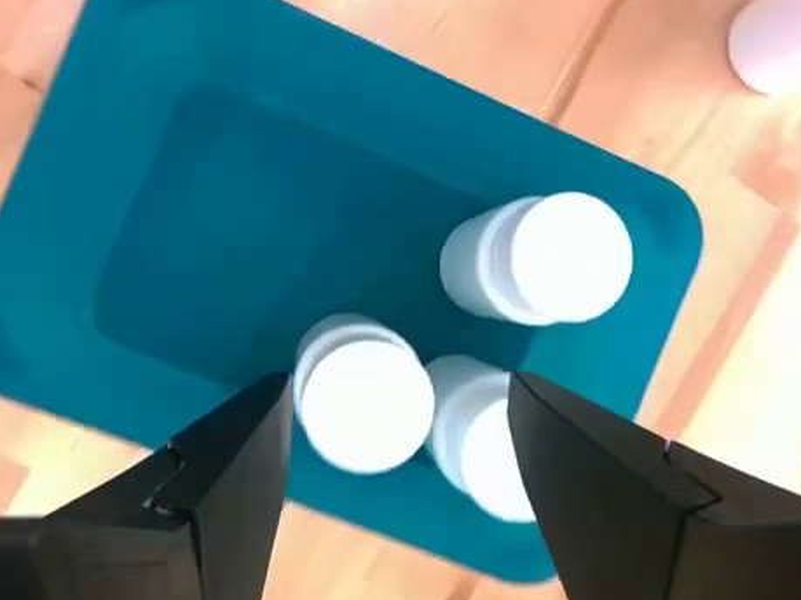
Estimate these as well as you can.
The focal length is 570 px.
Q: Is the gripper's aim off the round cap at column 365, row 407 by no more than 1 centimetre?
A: No.
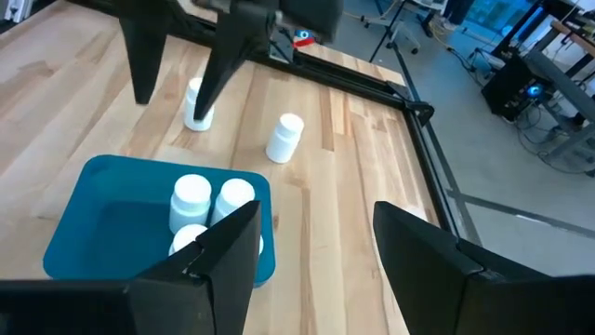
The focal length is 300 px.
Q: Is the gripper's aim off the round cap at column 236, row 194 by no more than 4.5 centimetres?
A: No.
